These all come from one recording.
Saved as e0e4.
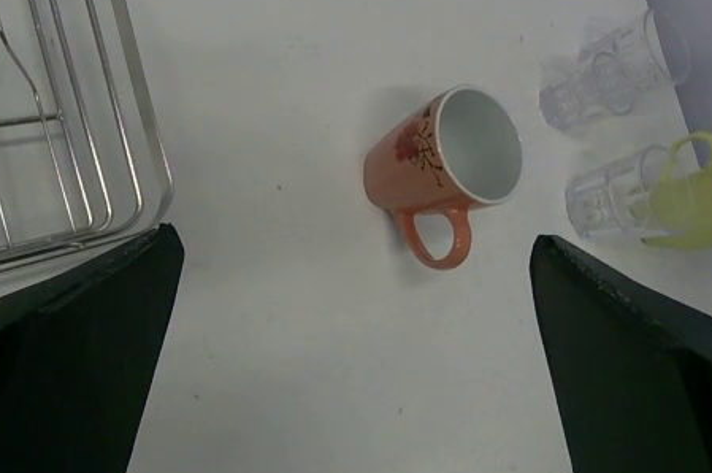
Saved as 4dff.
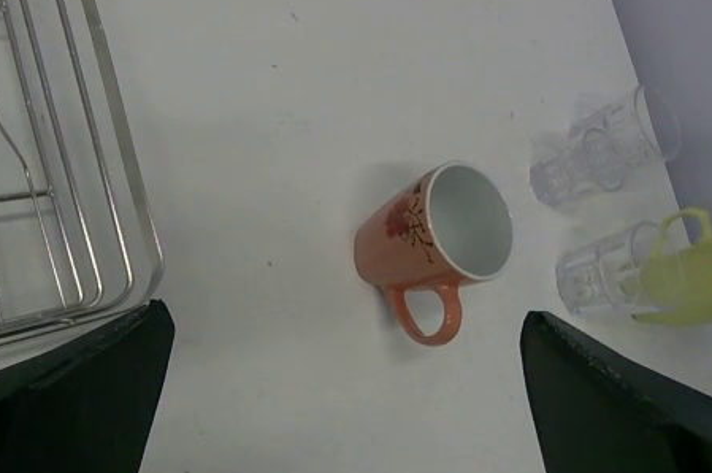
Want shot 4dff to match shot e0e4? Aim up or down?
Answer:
Down
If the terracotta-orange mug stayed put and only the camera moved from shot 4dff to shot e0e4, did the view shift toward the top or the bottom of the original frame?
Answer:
The bottom
